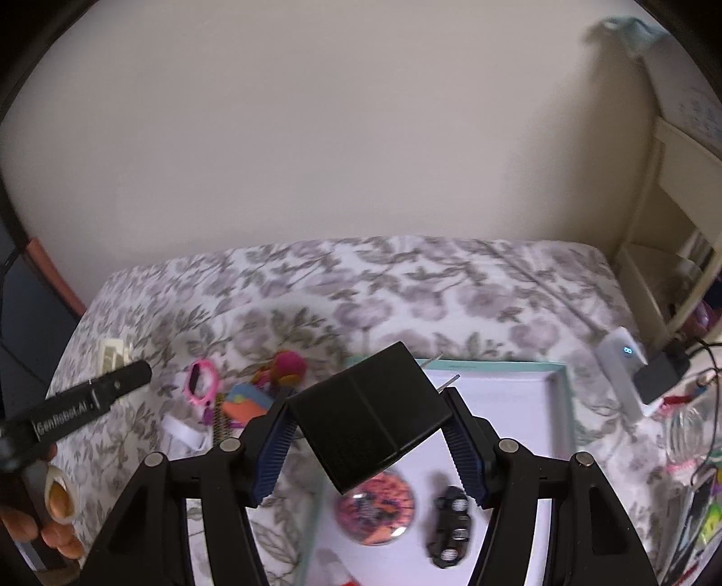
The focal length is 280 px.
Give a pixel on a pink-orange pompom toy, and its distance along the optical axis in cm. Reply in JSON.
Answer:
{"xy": [284, 365], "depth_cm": 28.0}

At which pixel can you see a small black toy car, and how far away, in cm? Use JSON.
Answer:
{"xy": [451, 525], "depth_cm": 16.6}

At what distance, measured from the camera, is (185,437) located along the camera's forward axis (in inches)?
9.37

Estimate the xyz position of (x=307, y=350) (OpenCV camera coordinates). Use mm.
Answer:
(-70, 39, 326)

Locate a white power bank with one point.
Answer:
[621, 365]

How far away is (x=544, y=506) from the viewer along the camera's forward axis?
0.568ft

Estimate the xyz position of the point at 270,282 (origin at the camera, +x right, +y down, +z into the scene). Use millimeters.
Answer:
(-150, -56, 416)

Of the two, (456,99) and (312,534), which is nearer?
(312,534)

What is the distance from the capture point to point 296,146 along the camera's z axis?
356 millimetres

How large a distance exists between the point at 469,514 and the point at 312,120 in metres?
0.497

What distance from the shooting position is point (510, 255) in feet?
1.220

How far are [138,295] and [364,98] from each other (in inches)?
24.20

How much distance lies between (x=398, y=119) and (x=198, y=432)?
1.559 ft

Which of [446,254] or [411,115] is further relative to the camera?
[446,254]

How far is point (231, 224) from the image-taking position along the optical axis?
47.8 centimetres

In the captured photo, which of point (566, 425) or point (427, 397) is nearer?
point (427, 397)

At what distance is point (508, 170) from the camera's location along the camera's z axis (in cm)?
33.7

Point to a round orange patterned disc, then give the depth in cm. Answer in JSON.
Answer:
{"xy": [377, 512], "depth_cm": 18.6}

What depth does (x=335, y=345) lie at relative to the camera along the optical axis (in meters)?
0.325

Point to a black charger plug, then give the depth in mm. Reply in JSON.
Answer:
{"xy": [368, 415], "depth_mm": 93}

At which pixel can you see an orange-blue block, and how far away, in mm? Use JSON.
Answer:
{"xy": [246, 401], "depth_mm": 252}

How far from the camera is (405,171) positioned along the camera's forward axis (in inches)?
14.59

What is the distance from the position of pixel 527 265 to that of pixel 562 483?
0.372 meters
